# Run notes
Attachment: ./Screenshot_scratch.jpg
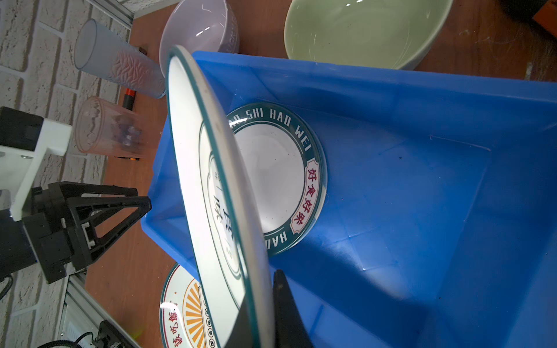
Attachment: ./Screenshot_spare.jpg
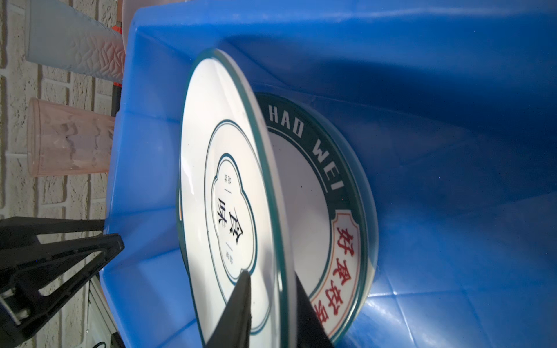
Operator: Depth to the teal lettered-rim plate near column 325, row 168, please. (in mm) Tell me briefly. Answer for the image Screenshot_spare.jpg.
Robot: Roughly 127 mm from the viewpoint.
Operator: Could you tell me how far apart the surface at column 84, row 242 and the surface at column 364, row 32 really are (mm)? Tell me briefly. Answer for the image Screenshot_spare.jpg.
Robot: It's about 234 mm.
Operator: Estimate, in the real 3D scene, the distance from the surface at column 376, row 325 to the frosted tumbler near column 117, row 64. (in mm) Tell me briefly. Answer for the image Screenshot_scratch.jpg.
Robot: Just about 535 mm.
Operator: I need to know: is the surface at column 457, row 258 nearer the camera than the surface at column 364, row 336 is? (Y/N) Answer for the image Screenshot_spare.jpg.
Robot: Y
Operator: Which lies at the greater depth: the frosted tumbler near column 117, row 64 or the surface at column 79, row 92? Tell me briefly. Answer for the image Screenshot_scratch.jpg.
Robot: Probably the surface at column 79, row 92.
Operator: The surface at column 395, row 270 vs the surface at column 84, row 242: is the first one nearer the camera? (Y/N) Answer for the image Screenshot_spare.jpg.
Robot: Y
